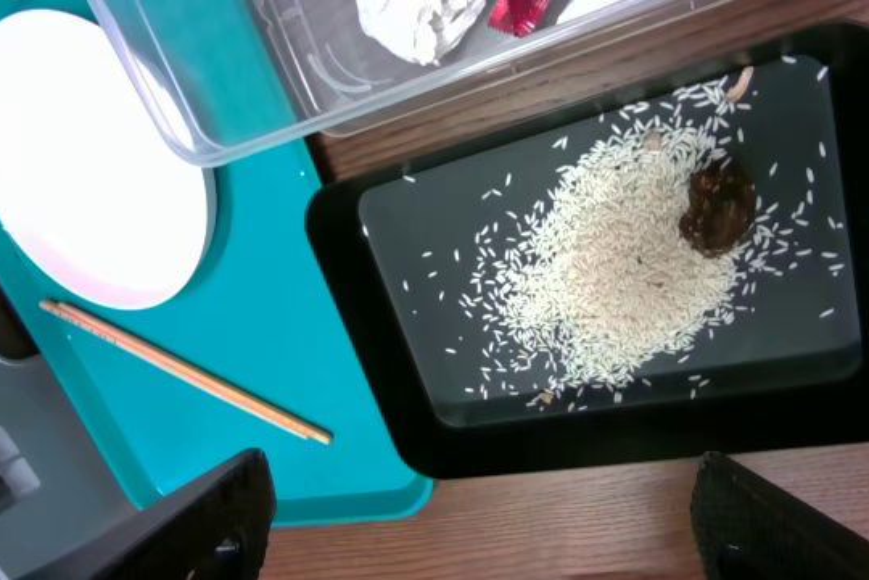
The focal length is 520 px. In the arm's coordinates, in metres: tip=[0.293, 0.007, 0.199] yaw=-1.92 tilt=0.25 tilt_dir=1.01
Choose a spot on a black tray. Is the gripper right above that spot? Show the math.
Black tray: pixel (840, 393)
Going straight down, the gripper lands at: (575, 217)
Offset right in the picture ≈ 0.146 m
Offset up in the picture ≈ -0.084 m
Picture right, in the arm's axes = (cos(yaw), sin(yaw)) = (cos(-1.92), sin(-1.92)) = (-0.342, -0.940)
Picture up, in the arm's axes = (-sin(yaw), cos(yaw)) = (0.940, -0.342)
Move = offset right × picture right + offset up × picture up = 0.146 × (-0.342, -0.940) + (-0.084) × (0.940, -0.342) = (-0.129, -0.109) m
New position = tip + move = (0.293, 0.007) + (-0.129, -0.109) = (0.164, -0.102) m
Distance to move = √((-0.129)² + (-0.109)²) = 0.169 m
Lined up (within 0.02 m)? 0.169 ≥ 0.02, so no
